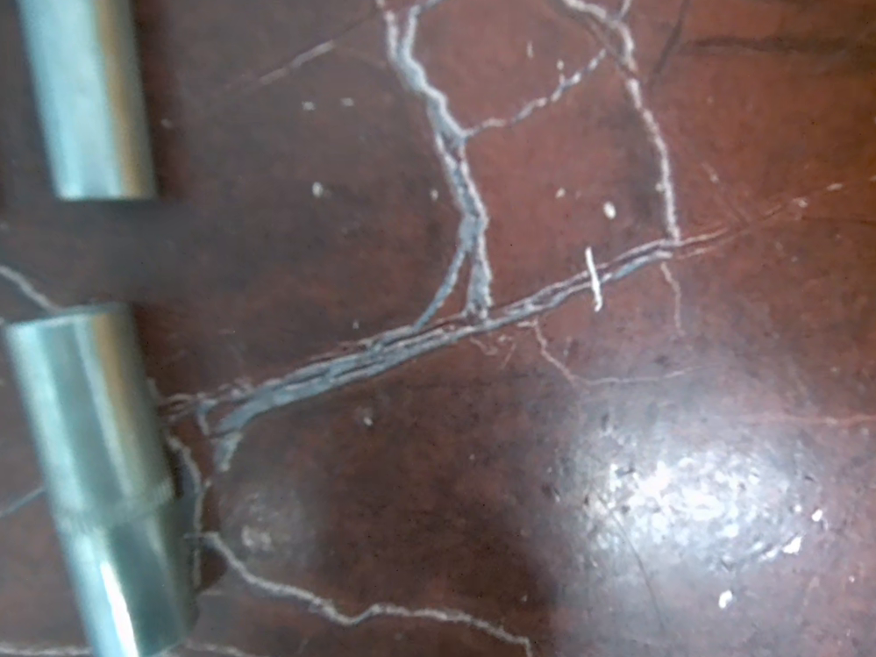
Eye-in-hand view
Suppose the arm on whichever side of the frame is closer handles the silver socket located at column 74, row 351. Is that the left-side arm? Answer: yes
Of the two sideways gaps around the silver socket, is the gap to the left border the larger one? Answer: no
